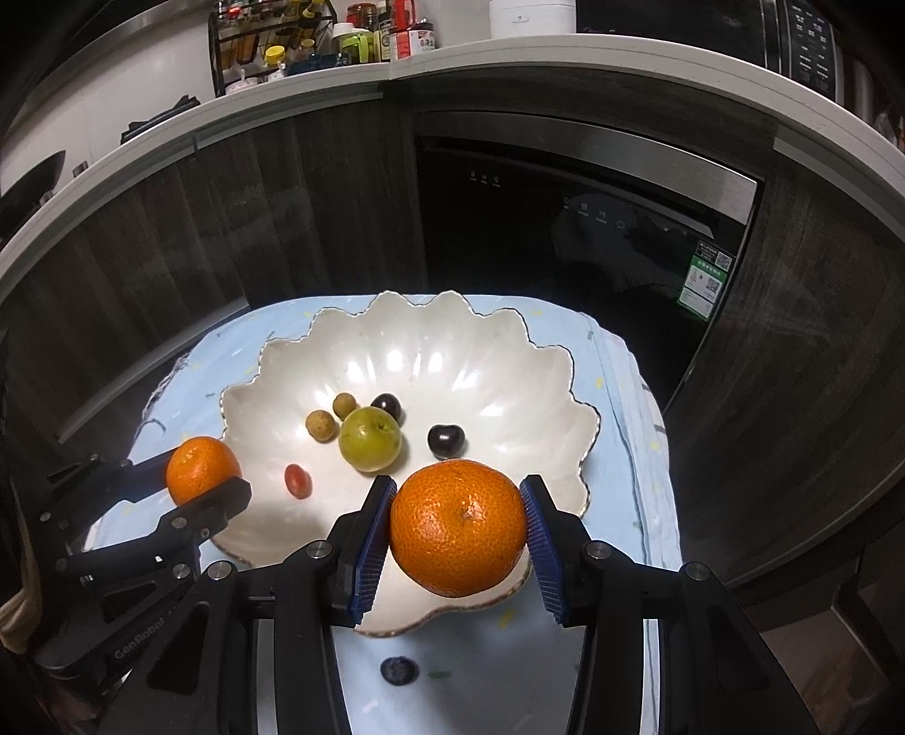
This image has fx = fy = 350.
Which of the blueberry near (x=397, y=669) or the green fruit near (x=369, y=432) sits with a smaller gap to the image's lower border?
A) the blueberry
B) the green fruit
A
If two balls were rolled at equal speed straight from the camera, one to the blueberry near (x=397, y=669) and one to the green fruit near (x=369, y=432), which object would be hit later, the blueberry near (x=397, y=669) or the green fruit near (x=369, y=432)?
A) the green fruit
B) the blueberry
A
